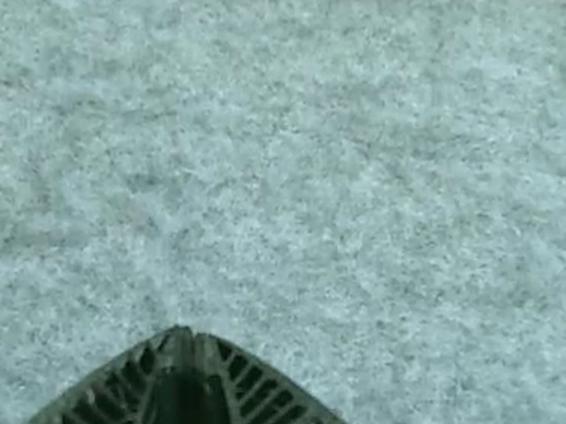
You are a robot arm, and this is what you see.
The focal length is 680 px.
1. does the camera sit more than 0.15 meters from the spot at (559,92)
yes
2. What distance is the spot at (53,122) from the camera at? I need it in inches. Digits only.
7.2
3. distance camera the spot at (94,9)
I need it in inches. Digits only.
7.9
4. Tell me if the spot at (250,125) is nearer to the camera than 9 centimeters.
no
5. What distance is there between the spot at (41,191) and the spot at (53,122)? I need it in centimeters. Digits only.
2.1
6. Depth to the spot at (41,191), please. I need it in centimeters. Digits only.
17.4
